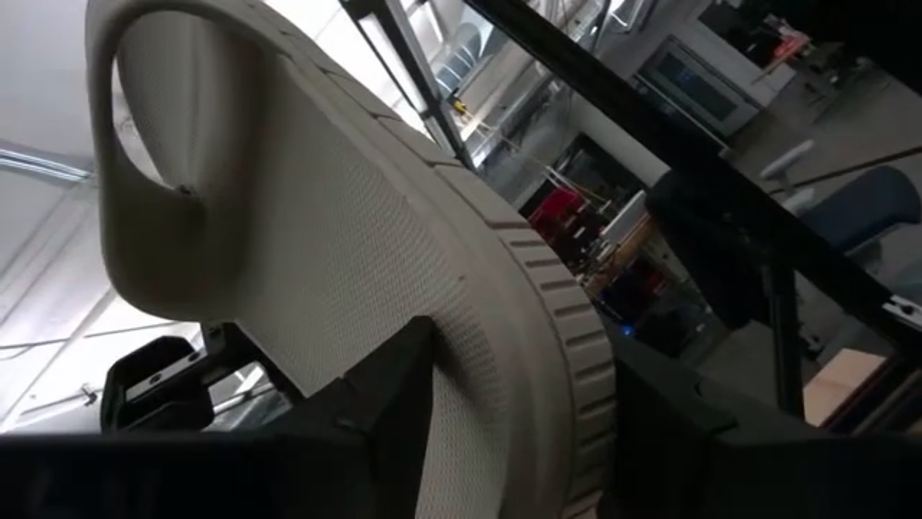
Pointing the fingers straight at the grey slide calls for a shift of 0.8 inches left and 0.9 inches up.
